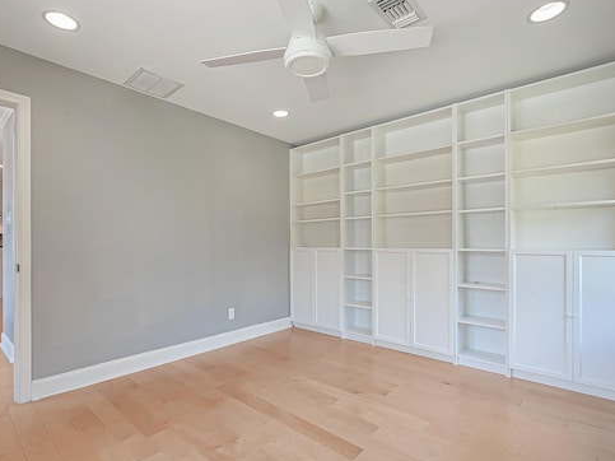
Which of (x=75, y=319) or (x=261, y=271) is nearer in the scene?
(x=75, y=319)

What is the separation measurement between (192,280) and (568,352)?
129 inches

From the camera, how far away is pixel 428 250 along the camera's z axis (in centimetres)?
347

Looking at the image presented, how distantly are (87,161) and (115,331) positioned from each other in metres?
1.47

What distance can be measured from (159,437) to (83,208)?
1807mm

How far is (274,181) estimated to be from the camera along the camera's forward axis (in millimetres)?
4405

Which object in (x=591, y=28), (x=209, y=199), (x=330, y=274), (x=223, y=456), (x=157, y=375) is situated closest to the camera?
(x=223, y=456)

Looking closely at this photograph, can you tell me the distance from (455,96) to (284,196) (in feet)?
7.57

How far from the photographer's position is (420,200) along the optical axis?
382 centimetres

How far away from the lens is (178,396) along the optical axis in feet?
8.19

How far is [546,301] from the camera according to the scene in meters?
2.91

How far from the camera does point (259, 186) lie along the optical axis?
4.19m

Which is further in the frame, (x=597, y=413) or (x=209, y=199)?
(x=209, y=199)

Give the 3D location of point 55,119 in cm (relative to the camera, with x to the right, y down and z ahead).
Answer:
(-198, -87, 239)

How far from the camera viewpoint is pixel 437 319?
342 cm

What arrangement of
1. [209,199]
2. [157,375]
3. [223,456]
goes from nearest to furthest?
[223,456], [157,375], [209,199]

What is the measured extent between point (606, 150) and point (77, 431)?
4347 millimetres

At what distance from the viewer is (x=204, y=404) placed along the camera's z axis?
240cm

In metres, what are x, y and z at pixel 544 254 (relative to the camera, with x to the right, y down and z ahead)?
(1.90, 0.18, 2.91)

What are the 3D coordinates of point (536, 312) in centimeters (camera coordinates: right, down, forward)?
(185, 66, 295)

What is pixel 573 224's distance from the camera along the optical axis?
3.03 metres

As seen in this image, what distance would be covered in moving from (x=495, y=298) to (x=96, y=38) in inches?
156

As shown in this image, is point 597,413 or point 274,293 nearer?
point 597,413
